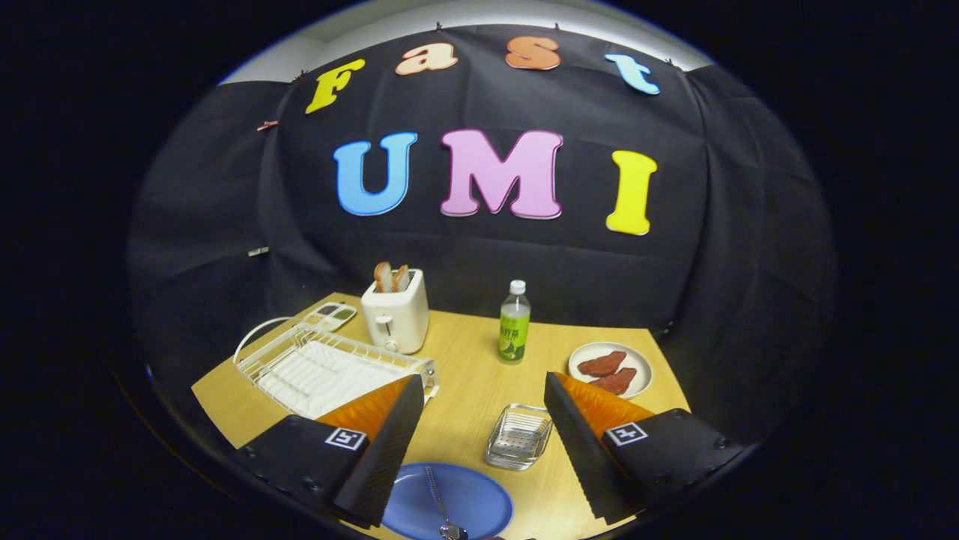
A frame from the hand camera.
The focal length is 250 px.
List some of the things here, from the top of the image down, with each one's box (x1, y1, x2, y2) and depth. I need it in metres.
colourful foam letter: [441, 130, 563, 219], 0.591 m
colourful foam letter: [333, 132, 417, 216], 0.685 m
colourful foam letter: [606, 150, 658, 236], 0.622 m
bread slice: [375, 262, 393, 292], 0.548 m
bread slice: [392, 264, 410, 292], 0.559 m
white toaster: [361, 268, 429, 354], 0.489 m
green tea bottle: [499, 280, 531, 363], 0.463 m
white dish rack: [233, 322, 440, 419], 0.429 m
white bowl: [569, 342, 653, 400], 0.404 m
red meat piece: [578, 350, 626, 377], 0.465 m
red meat piece: [590, 368, 637, 395], 0.404 m
clear glass dish: [485, 404, 552, 470], 0.325 m

